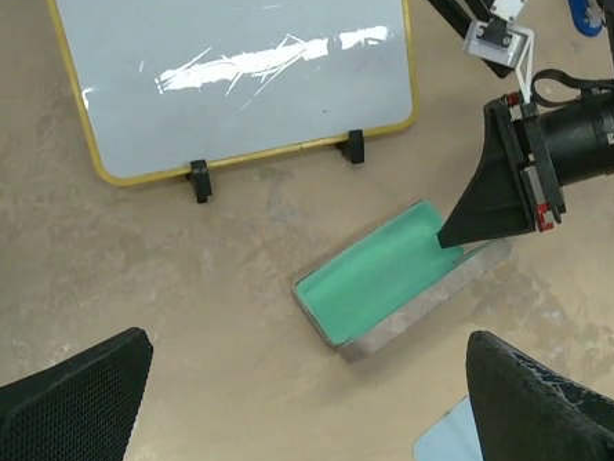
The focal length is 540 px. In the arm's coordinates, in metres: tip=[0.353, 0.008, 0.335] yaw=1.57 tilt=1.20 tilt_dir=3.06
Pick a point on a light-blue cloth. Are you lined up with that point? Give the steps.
Light-blue cloth: at (449, 449)
Where the gripper would land if lowered vertically: (244, 417)
Gap right in the image ≈ 0.178 m
Gap up in the image ≈ -0.025 m
Image right, in the arm's axes = (cos(yaw), sin(yaw)) = (cos(1.57), sin(1.57)) = (0.001, 1.000)
Image up, in the arm's axes = (-sin(yaw), cos(yaw)) = (-1.000, 0.001)
Move = gap right × image right + gap up × image up = 0.178 × (0.001, 1.000) + (-0.025) × (-1.000, 0.001) = (0.025, 0.178) m
Goal = tip + move = (0.353, 0.008) + (0.025, 0.178) = (0.378, 0.186) m
Length of the move = √(0.025² + 0.178²) = 0.180 m
Lined up (within 0.02 m)? 0.180 ≥ 0.02, so no
